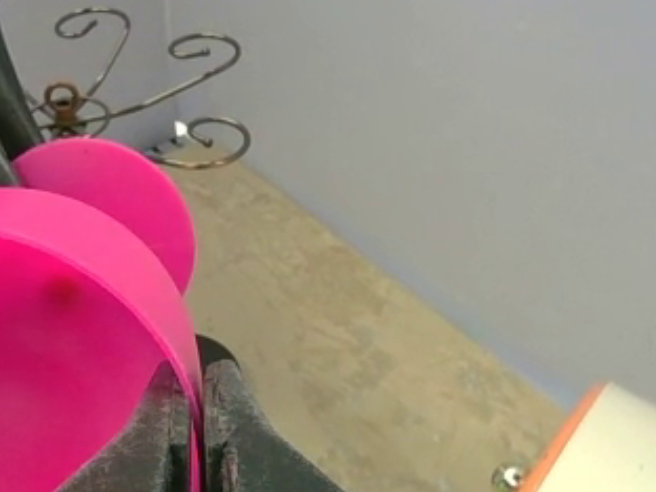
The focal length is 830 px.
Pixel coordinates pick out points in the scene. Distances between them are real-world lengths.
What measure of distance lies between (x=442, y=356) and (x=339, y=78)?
0.290 meters

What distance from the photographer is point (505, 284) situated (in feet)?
2.561

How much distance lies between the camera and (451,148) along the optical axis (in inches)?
30.16

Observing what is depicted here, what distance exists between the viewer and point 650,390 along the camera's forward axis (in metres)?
0.705

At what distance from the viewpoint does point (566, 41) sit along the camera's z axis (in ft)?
2.099

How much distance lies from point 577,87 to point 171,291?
555 millimetres

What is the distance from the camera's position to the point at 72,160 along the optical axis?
26.6 cm

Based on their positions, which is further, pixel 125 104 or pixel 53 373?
pixel 125 104

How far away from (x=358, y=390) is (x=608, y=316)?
221mm

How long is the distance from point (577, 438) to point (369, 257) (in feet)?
1.636

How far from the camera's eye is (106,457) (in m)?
0.095

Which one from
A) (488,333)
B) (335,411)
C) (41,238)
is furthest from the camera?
(488,333)

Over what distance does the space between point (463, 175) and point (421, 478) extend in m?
0.269

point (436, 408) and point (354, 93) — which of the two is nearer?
point (436, 408)

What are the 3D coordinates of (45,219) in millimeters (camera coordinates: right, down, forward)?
(-48, -5, 136)

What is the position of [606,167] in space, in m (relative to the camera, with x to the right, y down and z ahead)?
(0.206, -0.058, 0.656)

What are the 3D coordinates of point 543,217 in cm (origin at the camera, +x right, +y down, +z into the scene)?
(17.6, -2.3, 71.9)

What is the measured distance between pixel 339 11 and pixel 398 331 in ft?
1.025

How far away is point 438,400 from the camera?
76.4cm

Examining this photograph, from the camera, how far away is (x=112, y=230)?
0.151 m

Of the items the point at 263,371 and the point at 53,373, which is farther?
the point at 263,371

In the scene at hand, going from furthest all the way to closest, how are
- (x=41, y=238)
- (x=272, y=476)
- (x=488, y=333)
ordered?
(x=488, y=333)
(x=41, y=238)
(x=272, y=476)

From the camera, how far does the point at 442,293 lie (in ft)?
2.788
